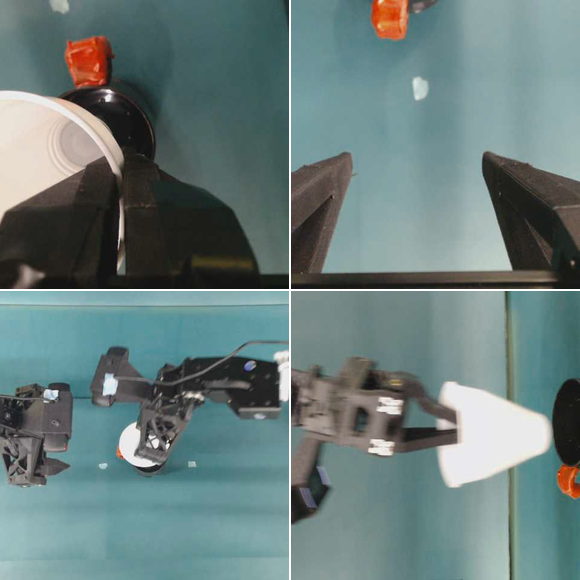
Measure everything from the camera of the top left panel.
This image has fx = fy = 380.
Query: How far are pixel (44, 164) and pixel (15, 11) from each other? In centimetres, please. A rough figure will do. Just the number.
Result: 15
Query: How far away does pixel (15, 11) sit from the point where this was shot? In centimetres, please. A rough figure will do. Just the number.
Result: 27
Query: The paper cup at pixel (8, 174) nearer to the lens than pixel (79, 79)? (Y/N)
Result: Y
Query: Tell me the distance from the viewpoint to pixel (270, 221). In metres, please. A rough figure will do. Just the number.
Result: 0.30
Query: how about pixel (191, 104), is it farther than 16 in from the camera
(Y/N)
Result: N
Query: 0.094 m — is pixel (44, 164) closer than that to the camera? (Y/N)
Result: N
